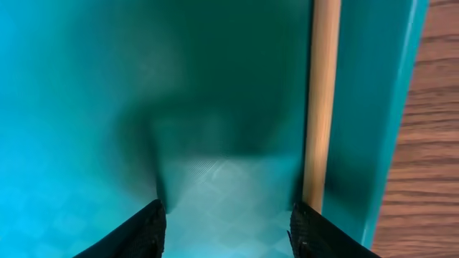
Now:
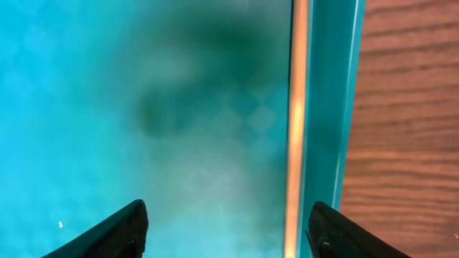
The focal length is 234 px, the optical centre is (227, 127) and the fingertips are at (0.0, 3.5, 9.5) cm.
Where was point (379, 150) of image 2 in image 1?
[433, 130]
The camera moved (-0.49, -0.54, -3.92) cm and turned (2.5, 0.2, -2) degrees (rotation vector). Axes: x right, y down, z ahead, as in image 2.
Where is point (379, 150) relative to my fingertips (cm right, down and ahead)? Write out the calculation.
In image 1: (433, 130)
Lens distortion: small
Without the rotation = (433, 130) rotated by (-2.5, -0.2, 2) degrees = (432, 147)
Shift in x = 432 - 379 = 53 px
Pixels from centre = 432 - 227 = 205 px
Depth = (focal length * move right - pixels from centre * move ahead) / shift = (234 * (-0.49) - 205 * (-3.92)) / 53 = (-114.66 - (-803.6)) / 53 = 688.94 / 53 = 13.0 cm
Right of the camera = (x - centre x) * depth / focal length = (379 - 227) * 13.0 / 234 = 8.4 cm
Down from the camera = (y - centre y) * depth / focal length = (150 - 127) * 13.0 / 234 = 1.3 cm
From the fingertips = (right, down, depth) - fingertips = (8.4, 1.3, 13.0) - (0.0, 3.5, 9.5) = (8.4, -2.2, 3.5) cm
Between the fingers? no
